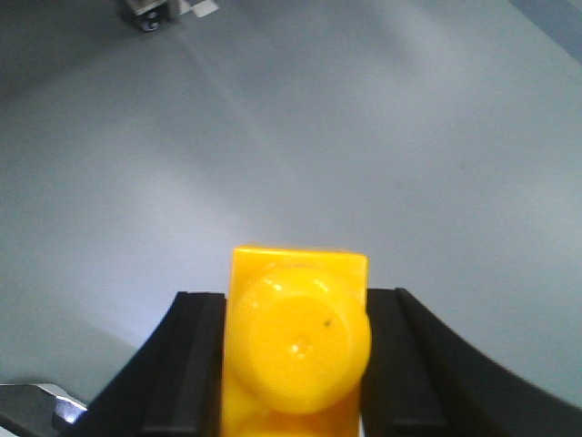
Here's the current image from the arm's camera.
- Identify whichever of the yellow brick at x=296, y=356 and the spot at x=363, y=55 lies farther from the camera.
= spot at x=363, y=55
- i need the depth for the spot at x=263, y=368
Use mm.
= 106
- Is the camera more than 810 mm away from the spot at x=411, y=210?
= yes
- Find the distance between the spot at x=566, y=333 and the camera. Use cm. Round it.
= 118
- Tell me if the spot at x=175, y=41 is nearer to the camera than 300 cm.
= yes
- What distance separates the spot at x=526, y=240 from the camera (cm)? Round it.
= 127
